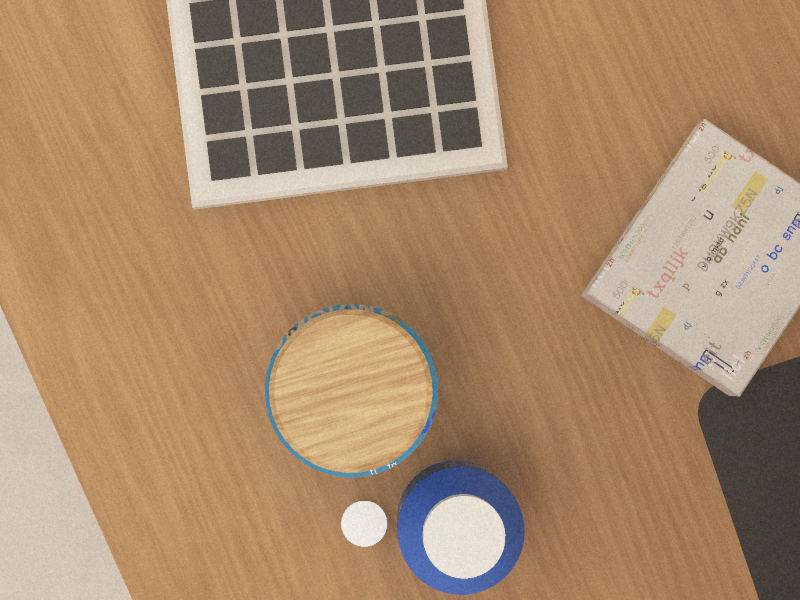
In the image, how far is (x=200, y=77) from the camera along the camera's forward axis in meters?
0.84

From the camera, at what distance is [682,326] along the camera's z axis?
82.6 cm

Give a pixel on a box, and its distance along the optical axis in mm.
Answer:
[709, 260], 827 mm

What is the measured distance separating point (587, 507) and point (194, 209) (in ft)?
0.67

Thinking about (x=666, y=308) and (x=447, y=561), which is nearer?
(x=447, y=561)

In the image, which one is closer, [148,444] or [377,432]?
[377,432]

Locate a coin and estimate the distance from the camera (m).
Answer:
(364, 523), 0.849 m

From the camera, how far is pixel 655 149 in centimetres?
85.7

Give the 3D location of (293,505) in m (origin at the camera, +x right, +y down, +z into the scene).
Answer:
(-0.044, 0.085, 0.851)

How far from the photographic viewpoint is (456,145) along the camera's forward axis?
840mm

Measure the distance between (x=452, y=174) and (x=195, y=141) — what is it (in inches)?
4.16

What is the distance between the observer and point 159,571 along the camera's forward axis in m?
0.85

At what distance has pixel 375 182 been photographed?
33.20 inches

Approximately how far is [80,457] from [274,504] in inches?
3.24

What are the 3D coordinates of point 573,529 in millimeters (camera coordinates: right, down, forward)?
(72, 95, 851)

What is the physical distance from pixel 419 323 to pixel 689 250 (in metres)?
0.12

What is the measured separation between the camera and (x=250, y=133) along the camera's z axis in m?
0.84

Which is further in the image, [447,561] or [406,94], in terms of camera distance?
[406,94]

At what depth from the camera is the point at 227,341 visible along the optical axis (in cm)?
85.3
